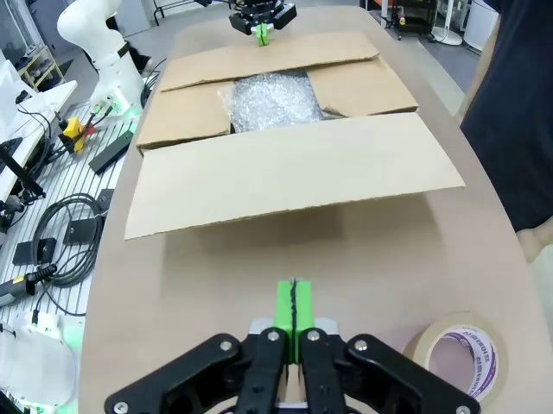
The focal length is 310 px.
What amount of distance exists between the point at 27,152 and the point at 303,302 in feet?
3.36

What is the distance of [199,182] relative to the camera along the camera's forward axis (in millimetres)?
304

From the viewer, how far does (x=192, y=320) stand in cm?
33.3

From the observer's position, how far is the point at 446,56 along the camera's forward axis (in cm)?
217.1

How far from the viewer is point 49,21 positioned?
8.720ft

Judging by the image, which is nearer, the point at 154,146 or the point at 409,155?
the point at 409,155

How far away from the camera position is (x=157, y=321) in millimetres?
335

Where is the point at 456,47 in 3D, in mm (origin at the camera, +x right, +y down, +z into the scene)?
(1718, -1599, 2281)

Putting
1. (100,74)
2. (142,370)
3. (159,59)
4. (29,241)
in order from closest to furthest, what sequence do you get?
1. (142,370)
2. (29,241)
3. (100,74)
4. (159,59)

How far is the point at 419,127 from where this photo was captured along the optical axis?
0.32 m

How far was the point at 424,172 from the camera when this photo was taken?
0.28 metres

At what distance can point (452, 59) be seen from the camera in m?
2.13

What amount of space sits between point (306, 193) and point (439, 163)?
144 millimetres

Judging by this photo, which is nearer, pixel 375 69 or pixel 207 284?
pixel 207 284

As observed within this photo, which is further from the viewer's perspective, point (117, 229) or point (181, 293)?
point (117, 229)

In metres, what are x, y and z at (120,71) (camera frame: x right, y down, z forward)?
(-0.446, -0.410, 0.737)

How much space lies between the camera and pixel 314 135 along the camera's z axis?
0.33m

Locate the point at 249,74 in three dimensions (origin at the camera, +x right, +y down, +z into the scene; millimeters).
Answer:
(-40, -203, 416)

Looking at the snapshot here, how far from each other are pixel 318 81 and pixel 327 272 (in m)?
0.25

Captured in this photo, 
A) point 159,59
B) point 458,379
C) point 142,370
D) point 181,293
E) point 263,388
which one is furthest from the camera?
point 159,59

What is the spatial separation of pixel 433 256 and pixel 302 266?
0.534 feet

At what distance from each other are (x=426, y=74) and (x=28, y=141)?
245.9cm

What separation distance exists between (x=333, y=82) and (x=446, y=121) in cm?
24.4
